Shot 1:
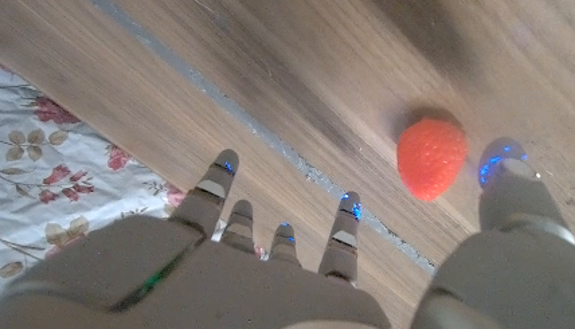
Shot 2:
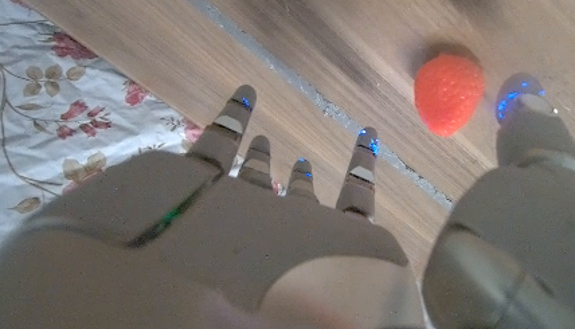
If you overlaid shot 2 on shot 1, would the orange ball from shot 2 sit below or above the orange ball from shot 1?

above

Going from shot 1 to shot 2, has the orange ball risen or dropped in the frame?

risen

